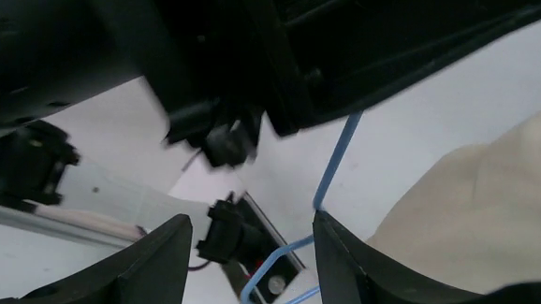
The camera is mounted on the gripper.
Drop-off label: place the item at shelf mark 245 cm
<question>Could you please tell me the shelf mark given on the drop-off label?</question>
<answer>245 cm</answer>
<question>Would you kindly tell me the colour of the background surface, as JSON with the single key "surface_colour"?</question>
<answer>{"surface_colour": "white"}</answer>
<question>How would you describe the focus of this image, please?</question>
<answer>Rather soft and blurry</answer>
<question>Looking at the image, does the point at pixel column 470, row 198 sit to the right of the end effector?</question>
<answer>yes</answer>
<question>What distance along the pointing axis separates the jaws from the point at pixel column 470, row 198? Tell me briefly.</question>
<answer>17.2 cm more.</answer>
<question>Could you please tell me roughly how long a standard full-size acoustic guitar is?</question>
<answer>About 1 metre</answer>
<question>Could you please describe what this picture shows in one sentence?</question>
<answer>A close view past dark gripper parts shows a thin blue cord, a pale cream shape that looks like fabric, and blurry black equipment against a whitish background.</answer>
